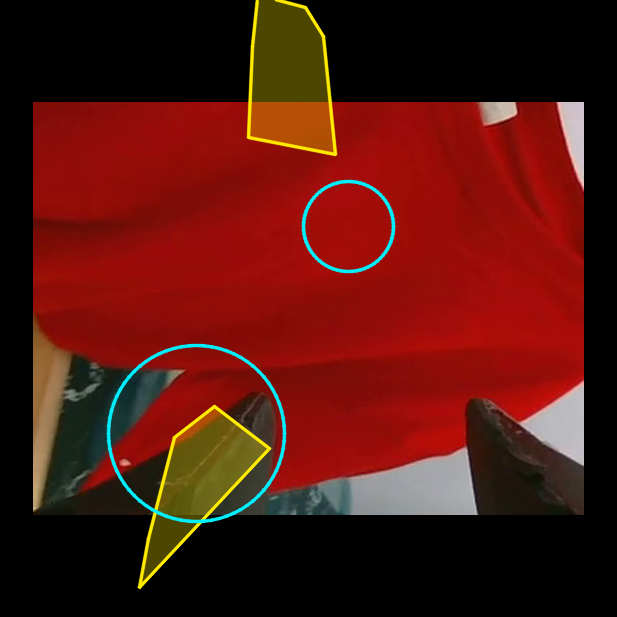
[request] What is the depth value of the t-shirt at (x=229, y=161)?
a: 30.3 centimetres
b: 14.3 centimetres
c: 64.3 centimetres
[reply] a
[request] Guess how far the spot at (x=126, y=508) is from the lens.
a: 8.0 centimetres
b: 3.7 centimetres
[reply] a
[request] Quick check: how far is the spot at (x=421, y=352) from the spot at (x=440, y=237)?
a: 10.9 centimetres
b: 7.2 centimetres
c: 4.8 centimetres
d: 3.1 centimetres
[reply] b
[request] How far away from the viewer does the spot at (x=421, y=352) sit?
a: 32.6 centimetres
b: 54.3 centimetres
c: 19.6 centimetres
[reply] a
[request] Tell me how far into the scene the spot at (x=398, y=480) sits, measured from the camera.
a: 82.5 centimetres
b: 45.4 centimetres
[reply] a
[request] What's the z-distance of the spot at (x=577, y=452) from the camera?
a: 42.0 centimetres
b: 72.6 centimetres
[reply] b
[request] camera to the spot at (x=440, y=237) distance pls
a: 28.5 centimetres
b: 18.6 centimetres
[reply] a
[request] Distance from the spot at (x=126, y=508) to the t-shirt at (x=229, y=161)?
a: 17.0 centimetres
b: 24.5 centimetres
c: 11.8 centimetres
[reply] b
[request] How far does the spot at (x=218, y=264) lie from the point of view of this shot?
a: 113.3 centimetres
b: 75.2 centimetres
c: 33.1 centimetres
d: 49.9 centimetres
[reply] c
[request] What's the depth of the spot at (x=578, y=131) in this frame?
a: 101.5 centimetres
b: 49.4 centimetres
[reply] b
